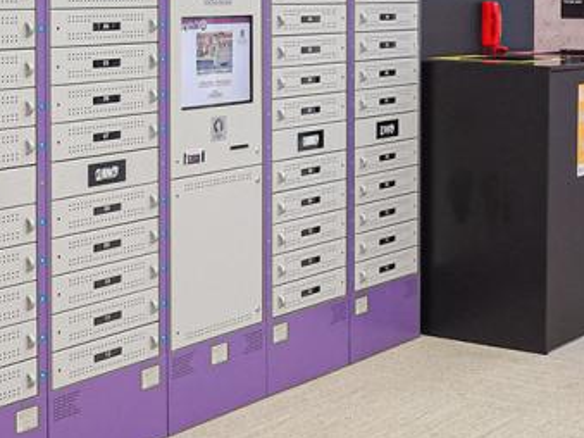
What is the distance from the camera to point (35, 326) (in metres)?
3.97

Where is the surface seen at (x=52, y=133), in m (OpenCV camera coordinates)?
(-0.67, -0.24, 3.96)

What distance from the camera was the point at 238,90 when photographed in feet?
15.2

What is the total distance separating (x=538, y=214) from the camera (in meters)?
5.42

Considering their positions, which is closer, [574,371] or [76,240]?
[76,240]

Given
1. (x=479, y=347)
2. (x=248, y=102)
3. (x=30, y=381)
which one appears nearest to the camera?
(x=30, y=381)

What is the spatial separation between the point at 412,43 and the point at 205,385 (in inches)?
66.1

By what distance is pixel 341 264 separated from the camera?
206 inches

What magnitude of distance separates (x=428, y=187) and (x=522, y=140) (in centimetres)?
48

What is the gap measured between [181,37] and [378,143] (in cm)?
121

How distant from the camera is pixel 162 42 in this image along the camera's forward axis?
430 cm

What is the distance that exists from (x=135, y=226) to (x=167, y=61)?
52 centimetres

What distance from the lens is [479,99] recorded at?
5.53 meters

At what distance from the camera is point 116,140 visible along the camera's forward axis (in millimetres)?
4180

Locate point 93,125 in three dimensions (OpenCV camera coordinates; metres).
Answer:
(-0.57, -0.27, 4.10)

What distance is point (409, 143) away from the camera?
5.53 m

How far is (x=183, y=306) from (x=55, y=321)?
0.56m

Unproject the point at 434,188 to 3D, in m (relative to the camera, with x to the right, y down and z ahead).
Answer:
(0.58, -0.12, 5.69)

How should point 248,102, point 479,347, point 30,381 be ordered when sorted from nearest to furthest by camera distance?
1. point 30,381
2. point 248,102
3. point 479,347

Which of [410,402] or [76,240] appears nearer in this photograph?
[76,240]

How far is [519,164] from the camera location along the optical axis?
17.9ft

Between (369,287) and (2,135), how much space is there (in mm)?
1966
